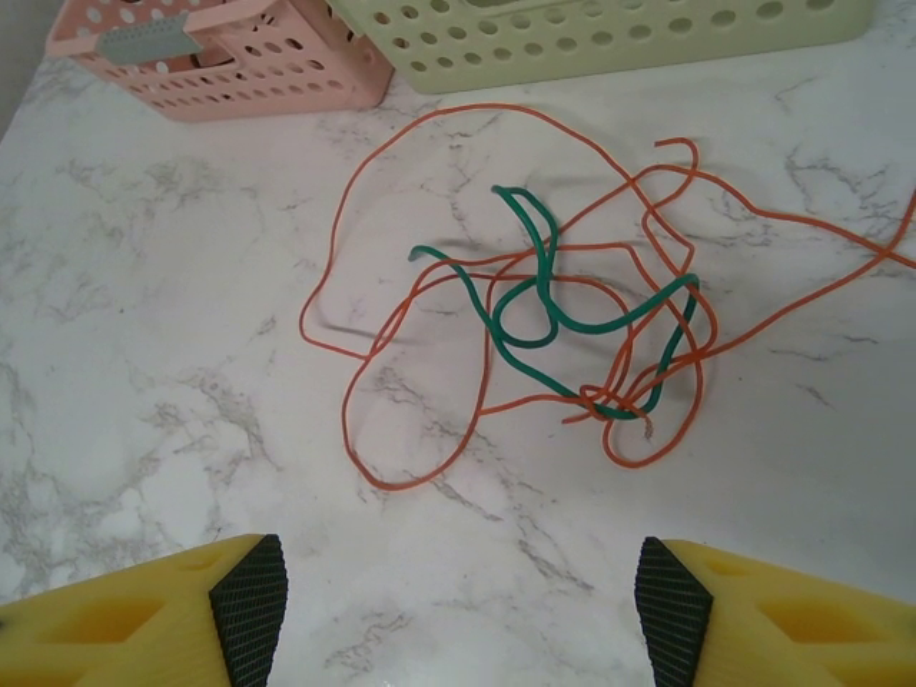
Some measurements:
The pink basket near (205, 60) is positioned to the gripper's left.
The forward distance from the fingertips along the tool axis to the pale green basket near (450, 46) is 0.211 m.
The up/down move of the end effector in its own frame that lines it up with the pale green basket near (450, 46) is 0.084 m up.
The lateral move that lines the hand up with the pale green basket near (450, 46) is 0.006 m left.
